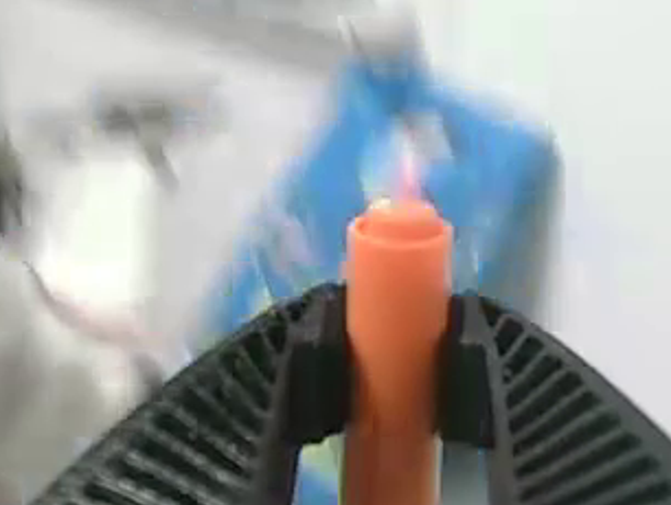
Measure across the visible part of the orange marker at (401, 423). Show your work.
Actual size ≈ 1.1 cm
Edge pixels: (349, 422), (434, 425)
Size in pixels = √((434 − 349)² + (425 − 422)²) = 85 px
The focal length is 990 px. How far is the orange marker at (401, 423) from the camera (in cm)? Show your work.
Distance from the camera = focal length × actual size / size in pixels = 990 × 1.1 / 85 = 12.8 cm
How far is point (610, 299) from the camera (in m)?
0.62
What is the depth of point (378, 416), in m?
0.12
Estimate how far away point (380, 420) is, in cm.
12.2
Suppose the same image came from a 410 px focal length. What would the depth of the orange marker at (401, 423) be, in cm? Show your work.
Distance from the camera = focal length × actual size / size in pixels = 410 × 1.1 / 85 = 5.3 cm
